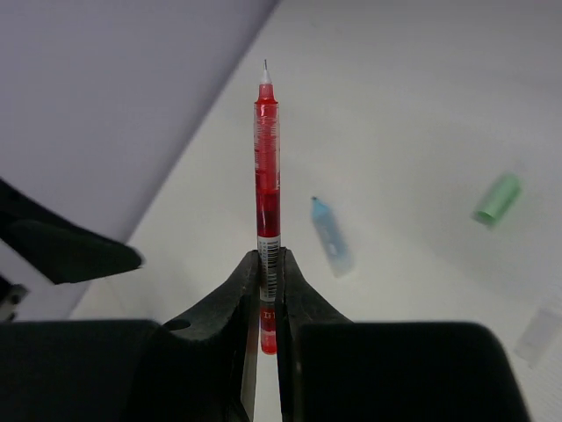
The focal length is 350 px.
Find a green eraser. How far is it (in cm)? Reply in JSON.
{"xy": [504, 191], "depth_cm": 29.0}
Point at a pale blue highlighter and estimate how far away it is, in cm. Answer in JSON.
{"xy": [336, 250], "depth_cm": 37.1}
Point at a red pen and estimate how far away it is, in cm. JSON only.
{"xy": [266, 107], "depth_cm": 12.0}
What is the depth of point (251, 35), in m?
0.642
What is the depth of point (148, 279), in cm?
56.0
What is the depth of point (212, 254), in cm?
49.5
